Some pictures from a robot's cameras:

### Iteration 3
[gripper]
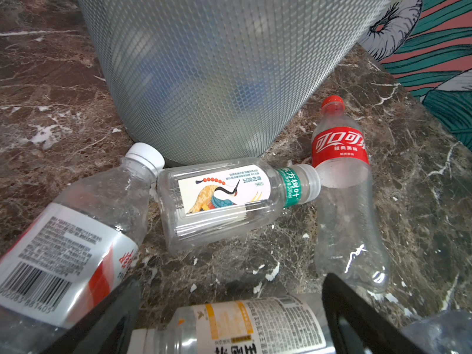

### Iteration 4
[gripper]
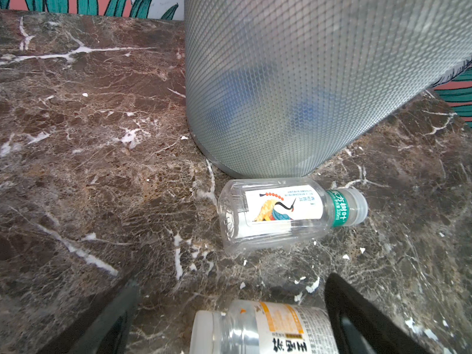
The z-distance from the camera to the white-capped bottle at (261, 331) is 14 centimeters.
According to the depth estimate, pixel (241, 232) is 17 centimeters from the camera.
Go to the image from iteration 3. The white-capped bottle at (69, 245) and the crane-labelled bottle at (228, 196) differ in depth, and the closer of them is the white-capped bottle.
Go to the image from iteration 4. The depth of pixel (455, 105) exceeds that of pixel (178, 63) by 22 centimeters.
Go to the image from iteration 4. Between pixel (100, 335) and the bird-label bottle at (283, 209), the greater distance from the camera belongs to the bird-label bottle at (283, 209).
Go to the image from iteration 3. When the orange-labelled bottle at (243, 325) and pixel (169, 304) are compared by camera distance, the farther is pixel (169, 304).
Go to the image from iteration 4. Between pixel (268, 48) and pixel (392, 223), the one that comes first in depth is pixel (268, 48).
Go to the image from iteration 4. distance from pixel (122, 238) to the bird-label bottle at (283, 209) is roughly 16 centimeters
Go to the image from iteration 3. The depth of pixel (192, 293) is 17 centimeters.
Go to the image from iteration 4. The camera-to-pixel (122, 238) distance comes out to 19 centimeters.
